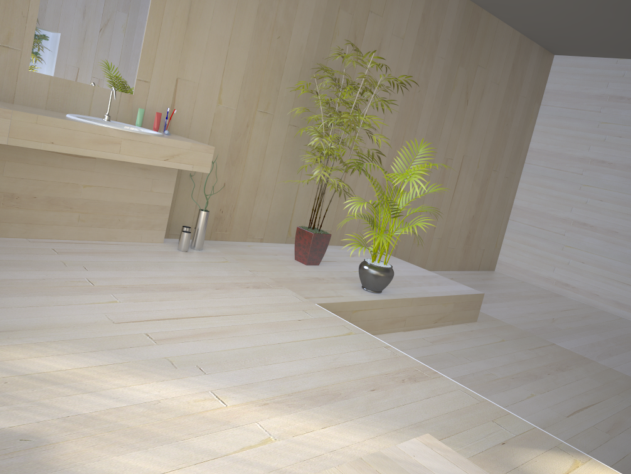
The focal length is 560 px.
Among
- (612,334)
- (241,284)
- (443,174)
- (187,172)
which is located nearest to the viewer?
(241,284)

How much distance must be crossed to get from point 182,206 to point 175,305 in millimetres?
1469

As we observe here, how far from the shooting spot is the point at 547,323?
547 cm

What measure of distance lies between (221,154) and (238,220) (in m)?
0.59

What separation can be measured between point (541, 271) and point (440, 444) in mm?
6097

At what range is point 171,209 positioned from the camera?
4.11 metres

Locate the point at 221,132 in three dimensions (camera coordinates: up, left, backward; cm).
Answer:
(80, 72, -420)

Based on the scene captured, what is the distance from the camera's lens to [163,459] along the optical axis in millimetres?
1626

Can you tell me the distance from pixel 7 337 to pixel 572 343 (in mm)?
4509

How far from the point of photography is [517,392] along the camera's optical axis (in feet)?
11.5

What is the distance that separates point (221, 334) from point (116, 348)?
0.52 metres

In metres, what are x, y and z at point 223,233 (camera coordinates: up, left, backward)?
(0.03, 0.74, -4.49)

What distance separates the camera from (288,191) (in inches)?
190

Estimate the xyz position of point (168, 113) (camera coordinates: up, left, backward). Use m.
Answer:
(0.87, 1.04, -3.87)

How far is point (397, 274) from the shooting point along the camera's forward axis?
480 centimetres

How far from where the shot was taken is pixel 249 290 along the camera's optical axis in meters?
3.38

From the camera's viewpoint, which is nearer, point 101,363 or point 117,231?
point 101,363

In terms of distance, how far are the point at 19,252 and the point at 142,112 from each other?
1.19 meters

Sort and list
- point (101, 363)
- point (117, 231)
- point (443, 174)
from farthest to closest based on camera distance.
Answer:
point (443, 174) → point (117, 231) → point (101, 363)

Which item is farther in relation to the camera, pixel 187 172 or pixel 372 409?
pixel 187 172

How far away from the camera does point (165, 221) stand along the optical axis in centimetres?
396

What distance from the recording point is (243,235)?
4.64 meters

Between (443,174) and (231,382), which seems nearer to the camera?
(231,382)
